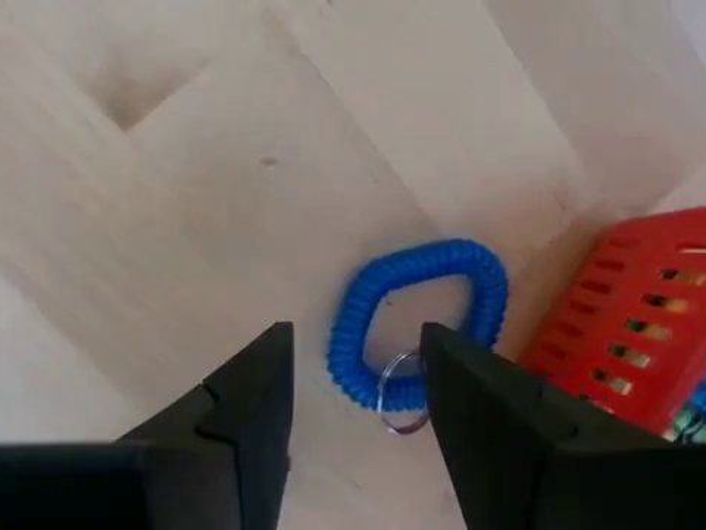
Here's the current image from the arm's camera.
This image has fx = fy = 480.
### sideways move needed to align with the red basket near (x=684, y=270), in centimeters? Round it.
7 cm right

